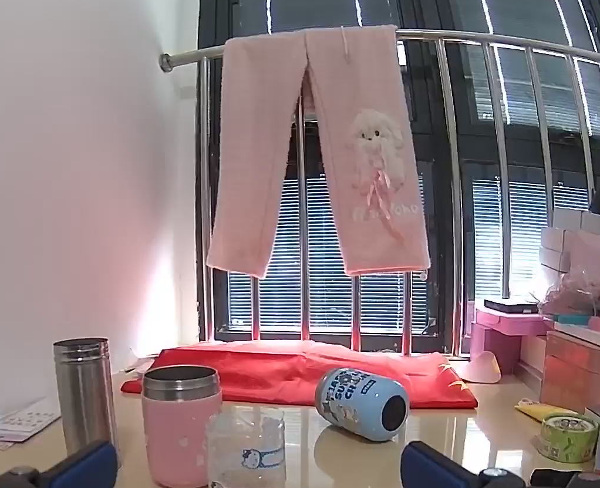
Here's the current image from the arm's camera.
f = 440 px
Query: Compare the spot at x=83, y=443 with the red cloth at x=295, y=376: which one is closer to the camera?
Result: the spot at x=83, y=443
Query: Please tell me whether the steel railing at x=494, y=44 or the glossy beige table at x=347, y=481 is farther from the camera.
Result: the steel railing
Query: Distance of the steel railing at x=494, y=44 relative to the red cloth at x=295, y=376?
Result: about 103.4 cm
Query: How far away from the viewer does the spot at x=285, y=43 sit?
Result: about 110.1 cm
Query: between the spot at x=489, y=80 and the spot at x=485, y=409 which is further from camera
Result: the spot at x=489, y=80
